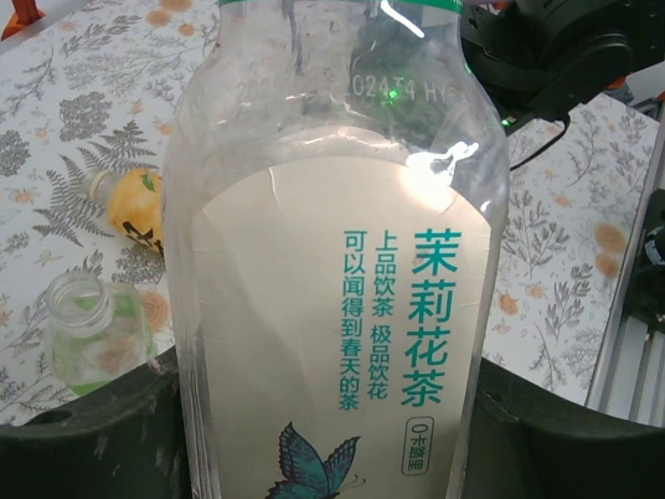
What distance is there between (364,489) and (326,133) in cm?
5.7

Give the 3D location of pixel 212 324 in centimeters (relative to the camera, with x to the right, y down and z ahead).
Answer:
(-1.8, 1.1, 7.3)

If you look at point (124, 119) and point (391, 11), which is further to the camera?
point (124, 119)

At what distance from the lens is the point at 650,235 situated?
21.88 inches

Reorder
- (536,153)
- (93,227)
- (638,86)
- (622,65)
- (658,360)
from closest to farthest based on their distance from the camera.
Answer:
(622,65) < (93,227) < (658,360) < (536,153) < (638,86)

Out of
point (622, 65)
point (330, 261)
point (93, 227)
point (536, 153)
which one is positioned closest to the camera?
point (330, 261)

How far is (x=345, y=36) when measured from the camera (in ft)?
0.228

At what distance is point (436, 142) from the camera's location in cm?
6.8

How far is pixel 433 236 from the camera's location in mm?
67

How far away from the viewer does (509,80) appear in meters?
0.290

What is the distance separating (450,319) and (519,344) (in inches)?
17.18

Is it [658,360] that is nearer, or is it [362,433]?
[362,433]

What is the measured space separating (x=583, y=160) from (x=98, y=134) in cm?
57.3

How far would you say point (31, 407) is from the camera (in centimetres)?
35.8

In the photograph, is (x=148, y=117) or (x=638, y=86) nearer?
(x=148, y=117)

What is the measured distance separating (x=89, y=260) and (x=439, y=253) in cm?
42.7

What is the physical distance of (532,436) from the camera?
2.62 inches

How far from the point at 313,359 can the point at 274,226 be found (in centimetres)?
2.1

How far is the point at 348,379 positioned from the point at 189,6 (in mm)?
674

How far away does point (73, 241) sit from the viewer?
1.422 ft

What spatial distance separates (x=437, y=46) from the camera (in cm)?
7.4

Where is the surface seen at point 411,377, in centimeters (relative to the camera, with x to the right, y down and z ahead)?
(1.2, 1.9, 7.3)

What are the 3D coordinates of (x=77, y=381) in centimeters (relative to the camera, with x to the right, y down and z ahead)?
(-15.2, 7.9, 28.2)
